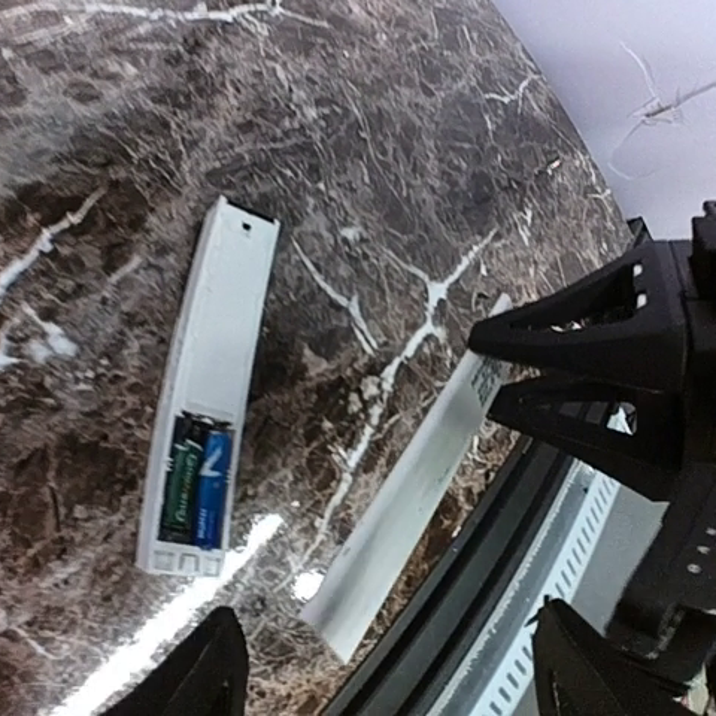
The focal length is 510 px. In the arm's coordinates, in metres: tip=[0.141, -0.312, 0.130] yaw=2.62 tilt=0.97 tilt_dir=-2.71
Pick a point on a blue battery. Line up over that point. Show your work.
Blue battery: pixel (218, 448)
Going straight down, the gripper lands at: (209, 581)
Error right in the picture: about 0.001 m
Error up in the picture: about 0.049 m
Picture right, in the arm's axes = (cos(yaw), sin(yaw)) = (cos(2.62), sin(2.62)) = (-0.867, 0.498)
Picture up, in the arm's axes = (-sin(yaw), cos(yaw)) = (-0.498, -0.867)
Move = error right * picture right + error up * picture up = 0.001 * (-0.867, 0.498) + 0.049 * (-0.498, -0.867) = (-0.025, -0.042) m
New position = tip + move = (0.141, -0.312) + (-0.025, -0.042) = (0.116, -0.354) m
Length of the move = sqrt((-0.025)^2 + (-0.042)^2) = 0.049 m
Already lined up (within 0.02 m)? 0.049 >= 0.02, so no
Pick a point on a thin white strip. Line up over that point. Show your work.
Thin white strip: pixel (457, 418)
Going straight down, the gripper lands at: (209, 581)
Error right in the picture: about 0.058 m
Error up in the picture: about 0.056 m
Picture right, in the arm's axes = (cos(yaw), sin(yaw)) = (cos(2.62), sin(2.62)) = (-0.867, 0.498)
Picture up, in the arm's axes = (-sin(yaw), cos(yaw)) = (-0.498, -0.867)
Move = error right * picture right + error up * picture up = 0.058 * (-0.867, 0.498) + 0.056 * (-0.498, -0.867) = (-0.078, -0.020) m
New position = tip + move = (0.141, -0.312) + (-0.078, -0.020) = (0.063, -0.332) m
Length of the move = sqrt((-0.078)^2 + (-0.020)^2) = 0.081 m
Already lined up (within 0.02 m)? 0.081 >= 0.02, so no
